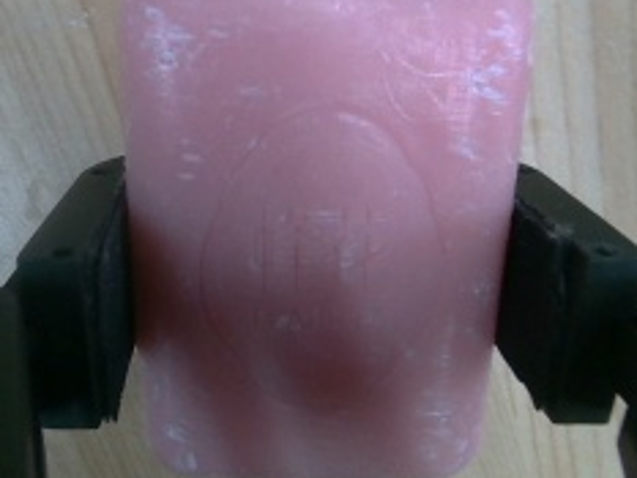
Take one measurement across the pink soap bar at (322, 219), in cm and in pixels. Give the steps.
Physical size ≈ 4.3 cm
Edge pixels: (132, 219), (507, 219)
Size in pixels = 507 - 132 = 375 px
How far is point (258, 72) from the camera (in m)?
0.061
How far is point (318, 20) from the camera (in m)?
0.060
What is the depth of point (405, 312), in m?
0.069
